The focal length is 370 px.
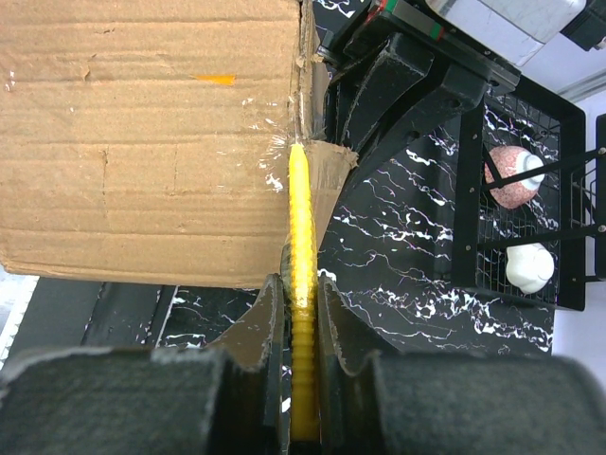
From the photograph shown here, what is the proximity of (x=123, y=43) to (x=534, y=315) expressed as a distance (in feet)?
2.59

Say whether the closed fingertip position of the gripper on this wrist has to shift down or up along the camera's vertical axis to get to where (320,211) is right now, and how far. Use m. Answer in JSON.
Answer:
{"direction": "up", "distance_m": 0.030}

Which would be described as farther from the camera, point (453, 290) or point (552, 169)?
point (453, 290)

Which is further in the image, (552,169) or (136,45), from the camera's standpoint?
(552,169)

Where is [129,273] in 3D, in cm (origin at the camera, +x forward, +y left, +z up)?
(19.0, 9.2, -2.2)

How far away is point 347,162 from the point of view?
0.698 ft

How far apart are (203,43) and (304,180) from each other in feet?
0.26

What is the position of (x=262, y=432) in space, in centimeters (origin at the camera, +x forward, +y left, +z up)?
(6.6, 0.8, -3.6)

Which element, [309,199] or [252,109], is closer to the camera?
[309,199]

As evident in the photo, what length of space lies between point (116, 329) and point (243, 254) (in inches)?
11.64

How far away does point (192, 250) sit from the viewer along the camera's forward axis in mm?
185

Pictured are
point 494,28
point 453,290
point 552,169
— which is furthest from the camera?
point 453,290

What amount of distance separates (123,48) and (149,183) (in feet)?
0.20

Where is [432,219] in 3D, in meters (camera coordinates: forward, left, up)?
(0.625, -0.212, 0.020)

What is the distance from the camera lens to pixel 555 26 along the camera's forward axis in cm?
11.2

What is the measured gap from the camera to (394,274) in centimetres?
57.5

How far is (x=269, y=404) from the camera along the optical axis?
6.7 centimetres

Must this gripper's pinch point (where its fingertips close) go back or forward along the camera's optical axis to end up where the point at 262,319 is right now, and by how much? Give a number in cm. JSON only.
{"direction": "back", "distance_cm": 5.4}

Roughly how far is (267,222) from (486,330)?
0.60 m

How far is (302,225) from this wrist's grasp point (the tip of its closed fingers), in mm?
23

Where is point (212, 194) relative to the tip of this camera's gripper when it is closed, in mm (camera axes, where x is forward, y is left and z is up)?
(30, 44, 37)

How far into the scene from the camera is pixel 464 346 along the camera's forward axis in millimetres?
618

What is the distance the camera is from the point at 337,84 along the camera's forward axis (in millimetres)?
229

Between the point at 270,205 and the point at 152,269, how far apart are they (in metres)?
0.07

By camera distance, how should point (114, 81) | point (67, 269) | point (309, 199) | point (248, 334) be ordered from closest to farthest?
point (248, 334), point (309, 199), point (114, 81), point (67, 269)

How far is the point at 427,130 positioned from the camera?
0.643ft

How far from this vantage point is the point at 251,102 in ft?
0.56
